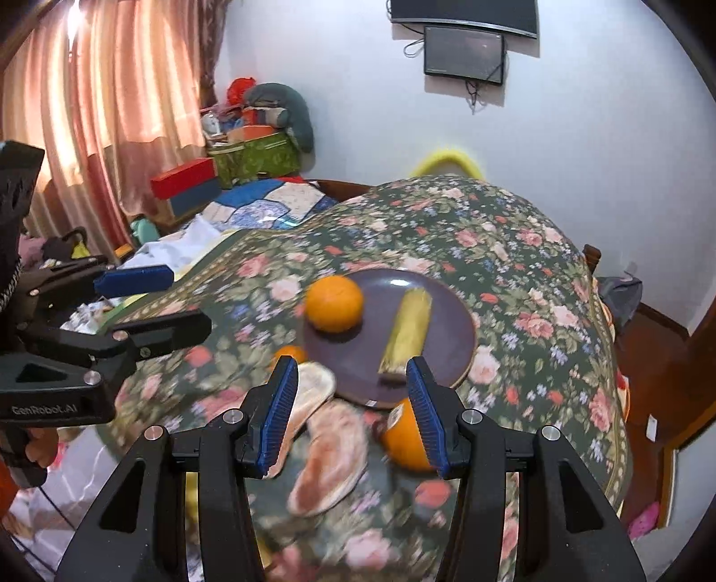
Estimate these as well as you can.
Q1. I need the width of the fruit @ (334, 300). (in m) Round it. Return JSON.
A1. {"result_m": 0.06}

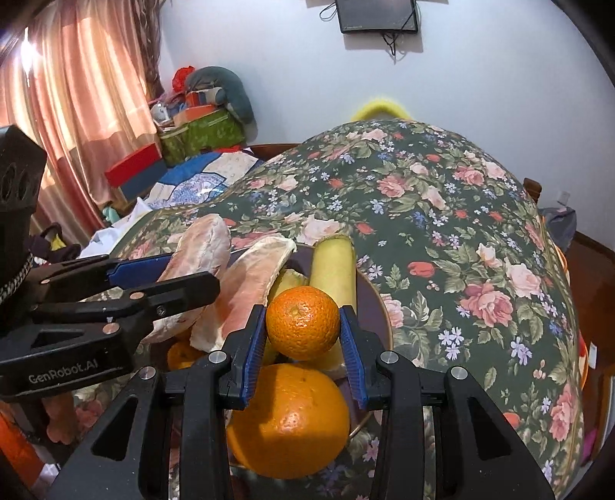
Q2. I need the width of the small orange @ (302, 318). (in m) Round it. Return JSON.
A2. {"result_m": 0.03}

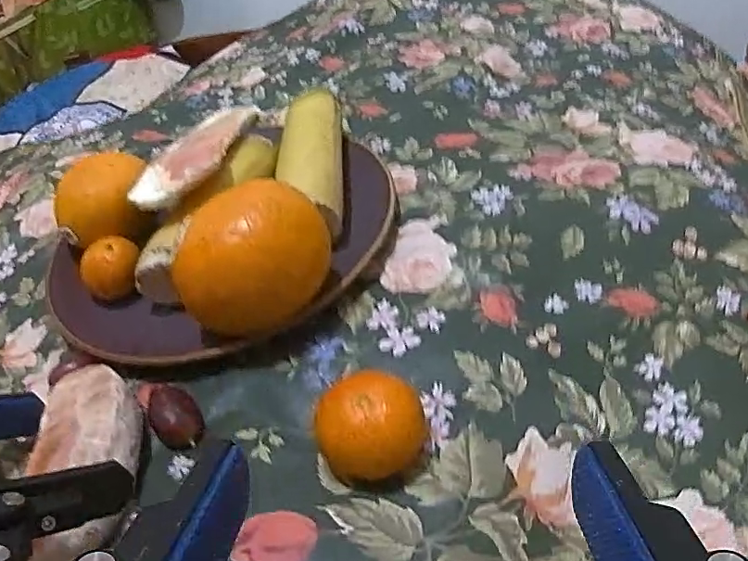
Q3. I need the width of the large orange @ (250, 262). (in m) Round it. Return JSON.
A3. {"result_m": 0.06}

